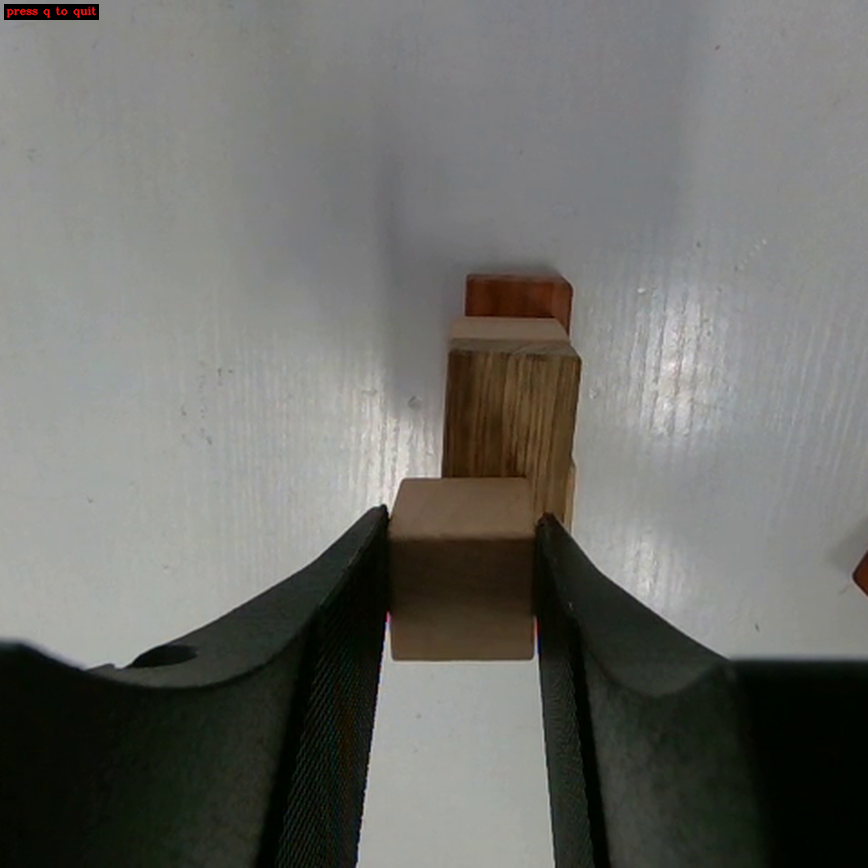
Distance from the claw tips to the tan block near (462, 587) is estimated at 1.5 centimetres.
